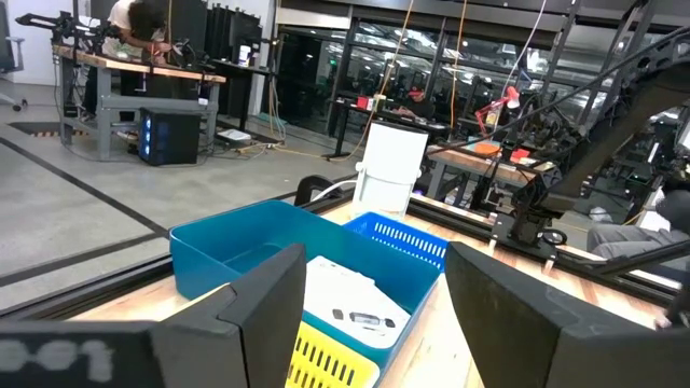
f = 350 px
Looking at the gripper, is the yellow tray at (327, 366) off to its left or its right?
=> left
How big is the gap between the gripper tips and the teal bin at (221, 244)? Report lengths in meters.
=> 0.362 m
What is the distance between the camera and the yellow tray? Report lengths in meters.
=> 0.271 m
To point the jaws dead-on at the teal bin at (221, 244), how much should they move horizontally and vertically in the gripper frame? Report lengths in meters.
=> left by 0.166 m, down by 0.145 m
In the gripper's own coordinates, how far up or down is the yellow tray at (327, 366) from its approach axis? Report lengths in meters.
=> down by 0.161 m
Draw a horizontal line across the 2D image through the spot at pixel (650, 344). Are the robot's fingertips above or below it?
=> above
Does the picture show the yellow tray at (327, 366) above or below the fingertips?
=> below
